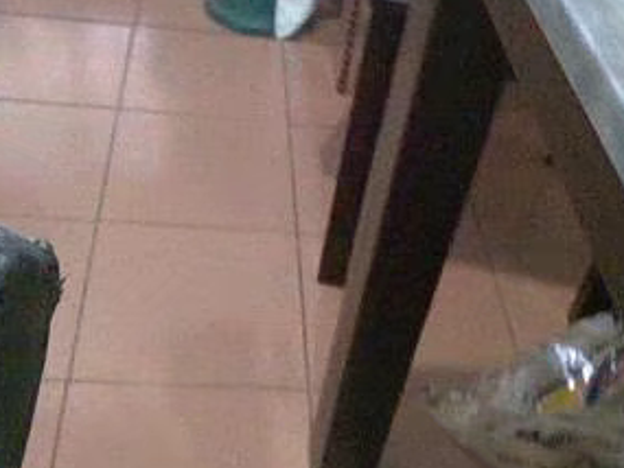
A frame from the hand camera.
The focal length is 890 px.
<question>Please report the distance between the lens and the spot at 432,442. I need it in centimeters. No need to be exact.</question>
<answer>101 cm.</answer>
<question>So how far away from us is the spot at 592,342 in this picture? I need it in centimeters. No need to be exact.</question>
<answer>98 cm.</answer>
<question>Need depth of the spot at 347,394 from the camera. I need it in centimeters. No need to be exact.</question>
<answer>83 cm.</answer>
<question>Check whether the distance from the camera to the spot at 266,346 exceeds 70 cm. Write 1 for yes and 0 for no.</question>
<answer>1</answer>
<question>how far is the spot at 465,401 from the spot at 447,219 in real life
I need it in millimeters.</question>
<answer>412 mm.</answer>
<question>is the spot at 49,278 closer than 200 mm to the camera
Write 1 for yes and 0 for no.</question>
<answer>1</answer>
